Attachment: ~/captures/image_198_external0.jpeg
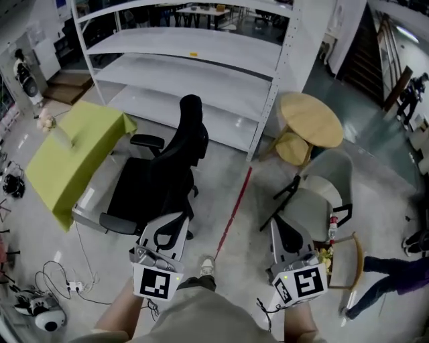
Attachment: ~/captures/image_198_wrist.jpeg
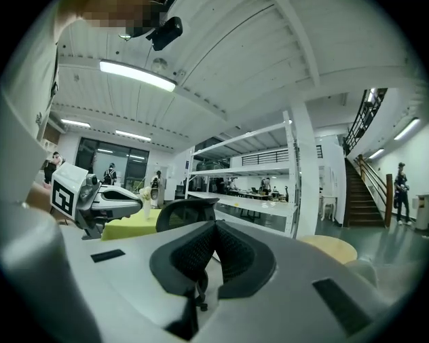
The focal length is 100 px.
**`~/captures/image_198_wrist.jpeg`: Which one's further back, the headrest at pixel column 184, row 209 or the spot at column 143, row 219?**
The spot at column 143, row 219.

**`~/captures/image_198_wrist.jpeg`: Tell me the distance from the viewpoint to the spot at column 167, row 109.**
2.20 metres.

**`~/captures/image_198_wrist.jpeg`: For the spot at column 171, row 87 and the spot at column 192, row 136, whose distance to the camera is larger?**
The spot at column 192, row 136.

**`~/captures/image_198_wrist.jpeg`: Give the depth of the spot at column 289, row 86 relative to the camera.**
1.21 metres.

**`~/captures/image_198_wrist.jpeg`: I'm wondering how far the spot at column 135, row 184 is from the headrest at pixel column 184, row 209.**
5.35 metres.

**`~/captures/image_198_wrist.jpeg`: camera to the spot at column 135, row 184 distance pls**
4.28 metres.

